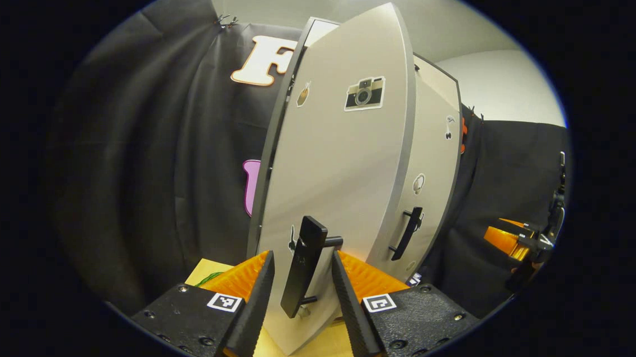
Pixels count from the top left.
depth reading for the point at <305, 124>:
9.2 inches
front-most of the point at <164, 144>, the point at <351, 306>:
The point at <351, 306>
the point at <341, 263> observed depth:
4.5 inches
real distance the point at <351, 306> to the point at <305, 124>:
9.1 inches
more distant: the point at <255, 218> or the point at <224, 134>:
The point at <224, 134>
depth reading for the point at <372, 118>:
5.3 inches
3D dist the point at <224, 134> to the point at <255, 218>:
18.6 inches
the point at <372, 118> / the point at <341, 263> distance:
5.1 inches
